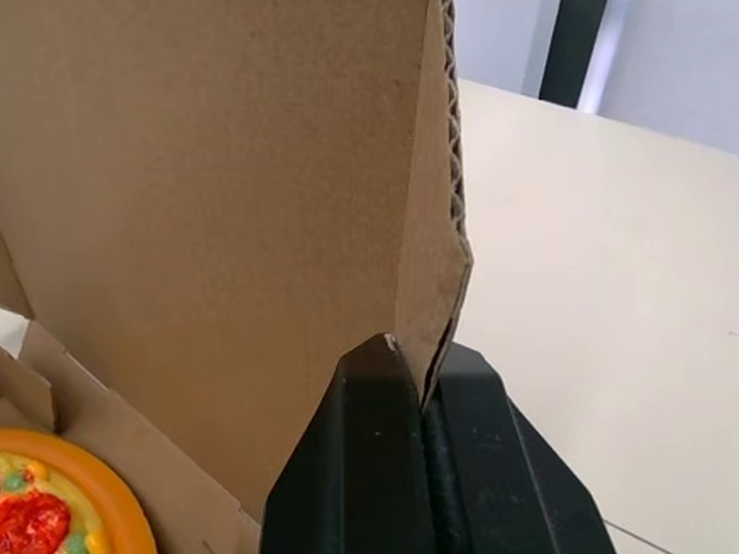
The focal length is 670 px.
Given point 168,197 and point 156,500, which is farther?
point 156,500

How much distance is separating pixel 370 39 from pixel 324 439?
0.200ft

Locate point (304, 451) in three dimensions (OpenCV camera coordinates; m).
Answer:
(-0.007, 0.018, 0.068)

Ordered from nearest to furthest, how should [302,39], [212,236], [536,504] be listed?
[536,504], [302,39], [212,236]

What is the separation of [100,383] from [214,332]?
4.94 inches

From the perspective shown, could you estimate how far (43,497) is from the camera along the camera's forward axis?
0.238 m

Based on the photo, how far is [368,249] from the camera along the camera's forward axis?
0.121 metres

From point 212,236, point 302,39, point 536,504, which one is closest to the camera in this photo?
point 536,504

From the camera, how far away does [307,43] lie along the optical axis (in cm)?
10.9

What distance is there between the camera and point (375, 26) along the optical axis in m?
0.097

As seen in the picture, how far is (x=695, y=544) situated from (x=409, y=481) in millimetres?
262

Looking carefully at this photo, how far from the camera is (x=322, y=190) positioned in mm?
123

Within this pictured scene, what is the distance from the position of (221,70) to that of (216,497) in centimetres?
16.5

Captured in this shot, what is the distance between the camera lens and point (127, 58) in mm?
145

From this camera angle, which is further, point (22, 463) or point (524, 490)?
point (22, 463)

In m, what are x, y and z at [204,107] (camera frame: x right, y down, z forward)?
(-0.034, -0.035, 0.136)

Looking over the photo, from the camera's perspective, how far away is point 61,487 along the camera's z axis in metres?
0.244

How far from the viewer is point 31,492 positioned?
239mm

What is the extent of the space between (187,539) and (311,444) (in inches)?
7.71

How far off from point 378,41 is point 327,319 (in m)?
0.061

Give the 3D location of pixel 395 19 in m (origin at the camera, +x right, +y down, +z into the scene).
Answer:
(0.004, -0.036, 0.094)

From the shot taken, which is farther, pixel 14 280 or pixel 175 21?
pixel 14 280

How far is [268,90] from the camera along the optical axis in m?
0.121
